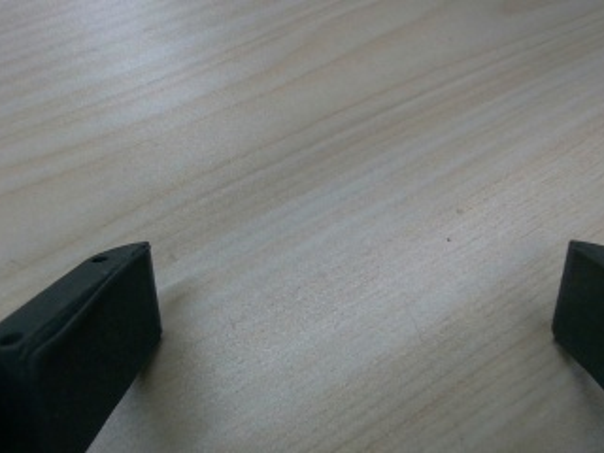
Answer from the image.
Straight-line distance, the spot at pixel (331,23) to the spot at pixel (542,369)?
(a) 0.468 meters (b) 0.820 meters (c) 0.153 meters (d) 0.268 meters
c
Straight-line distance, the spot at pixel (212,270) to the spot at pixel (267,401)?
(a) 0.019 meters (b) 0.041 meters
b
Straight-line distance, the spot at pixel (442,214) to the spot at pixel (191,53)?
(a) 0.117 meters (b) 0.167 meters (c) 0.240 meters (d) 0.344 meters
a
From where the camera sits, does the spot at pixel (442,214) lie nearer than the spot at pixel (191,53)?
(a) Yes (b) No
a
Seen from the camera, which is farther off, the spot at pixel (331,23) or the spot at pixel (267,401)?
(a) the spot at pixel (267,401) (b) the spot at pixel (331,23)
b
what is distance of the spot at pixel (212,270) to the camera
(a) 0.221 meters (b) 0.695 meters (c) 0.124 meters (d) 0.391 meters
c
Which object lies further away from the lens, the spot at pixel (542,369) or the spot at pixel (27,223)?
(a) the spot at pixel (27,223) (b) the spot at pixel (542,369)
a
